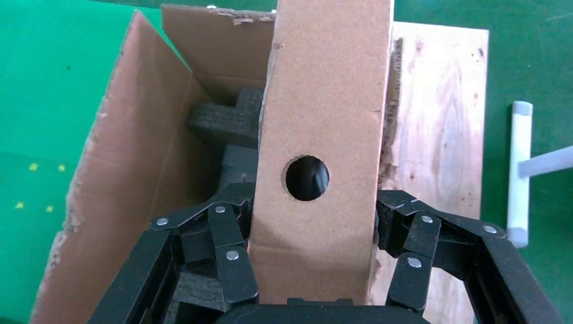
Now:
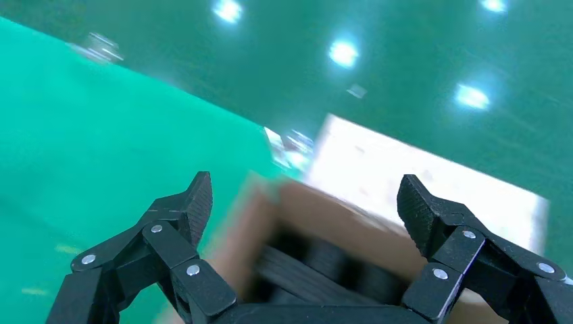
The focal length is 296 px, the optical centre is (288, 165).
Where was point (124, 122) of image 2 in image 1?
[12, 44]
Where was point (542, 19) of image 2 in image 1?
out of view
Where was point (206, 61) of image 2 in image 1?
out of view
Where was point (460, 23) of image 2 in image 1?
out of view
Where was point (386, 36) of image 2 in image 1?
out of view
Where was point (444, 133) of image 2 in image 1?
out of view
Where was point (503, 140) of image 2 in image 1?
out of view
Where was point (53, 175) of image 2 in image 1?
out of view
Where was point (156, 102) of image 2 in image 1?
[37, 16]
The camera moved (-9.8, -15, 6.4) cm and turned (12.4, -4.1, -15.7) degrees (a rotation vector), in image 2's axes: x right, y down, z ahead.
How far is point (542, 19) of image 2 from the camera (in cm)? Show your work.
Same point in image 1: out of view, so can't triangulate
Depth by eye: about 66.2 cm
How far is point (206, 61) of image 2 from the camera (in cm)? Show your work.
Same point in image 1: out of view, so can't triangulate
Depth by eye: about 66.9 cm
